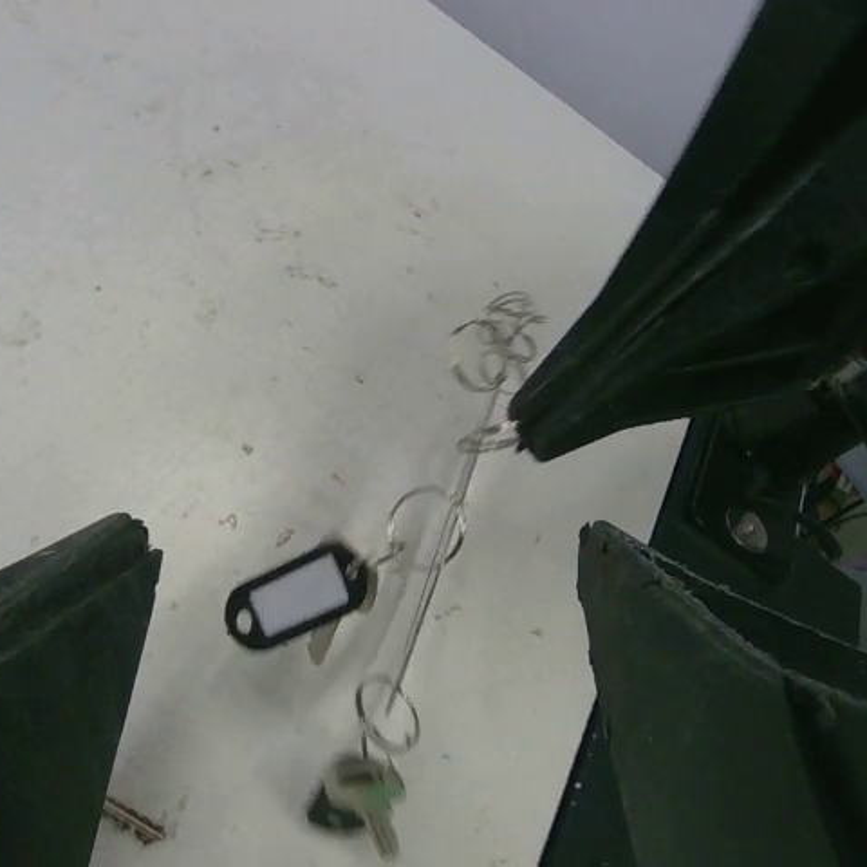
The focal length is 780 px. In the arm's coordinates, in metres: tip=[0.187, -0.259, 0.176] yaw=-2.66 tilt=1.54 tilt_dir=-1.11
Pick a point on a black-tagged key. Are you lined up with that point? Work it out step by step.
Black-tagged key: pixel (271, 624)
Where the gripper would land, going straight down: (178, 752)
Error right in the picture ~ 0.009 m
Error up in the picture ~ 0.022 m
Picture right, in the arm's axes = (cos(yaw), sin(yaw)) = (cos(-2.66), sin(-2.66)) = (-0.886, -0.463)
Picture up, in the arm's axes = (-sin(yaw), cos(yaw)) = (0.463, -0.886)
Move = error right * picture right + error up * picture up = 0.009 * (-0.886, -0.463) + 0.022 * (0.463, -0.886) = (0.002, -0.024) m
New position = tip + move = (0.187, -0.259) + (0.002, -0.024) = (0.189, -0.283) m
Distance to move = sqrt(0.002**2 + (-0.024)**2) = 0.024 m
Lined up (within 0.02 m)? 0.024 >= 0.02, so no
